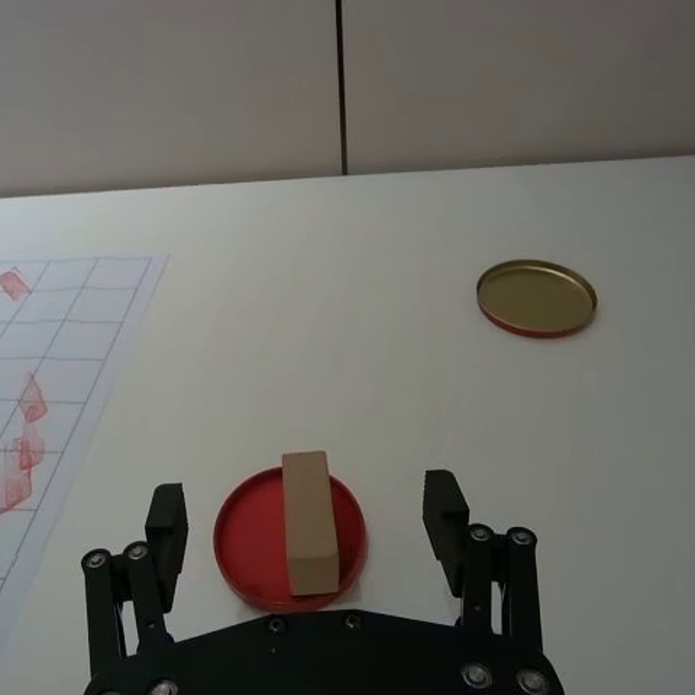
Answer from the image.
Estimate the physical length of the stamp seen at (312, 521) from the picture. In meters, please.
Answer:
0.054 m
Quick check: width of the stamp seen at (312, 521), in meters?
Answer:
0.019 m
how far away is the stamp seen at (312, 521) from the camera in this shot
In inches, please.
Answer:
8.3 in
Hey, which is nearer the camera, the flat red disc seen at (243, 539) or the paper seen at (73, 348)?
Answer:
the flat red disc
